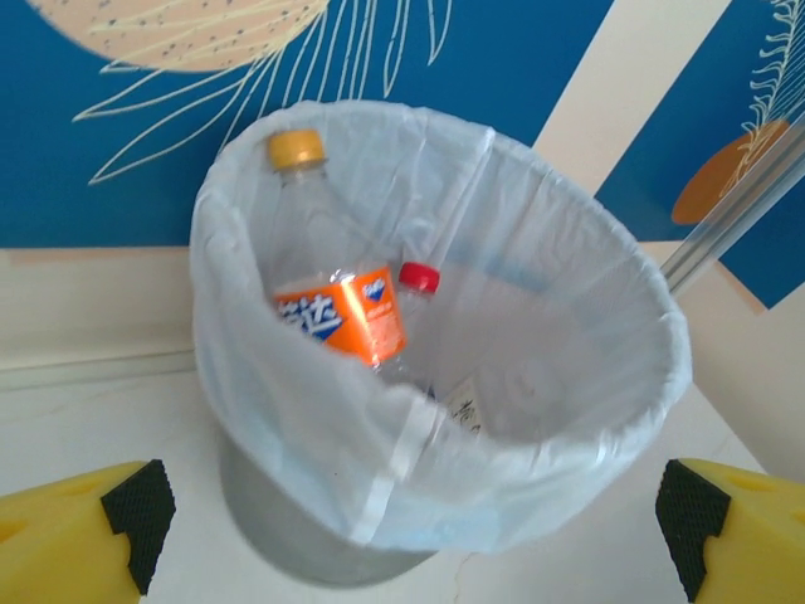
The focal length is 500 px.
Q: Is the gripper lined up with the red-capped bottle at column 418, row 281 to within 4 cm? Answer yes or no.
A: No
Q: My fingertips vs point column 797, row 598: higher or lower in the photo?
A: Higher
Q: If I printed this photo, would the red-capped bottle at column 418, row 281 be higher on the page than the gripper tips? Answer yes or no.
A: Yes
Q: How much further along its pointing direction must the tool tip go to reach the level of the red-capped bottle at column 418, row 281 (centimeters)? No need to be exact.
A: 29 cm
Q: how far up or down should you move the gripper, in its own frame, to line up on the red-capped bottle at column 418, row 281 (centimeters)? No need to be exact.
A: Down by 8 cm
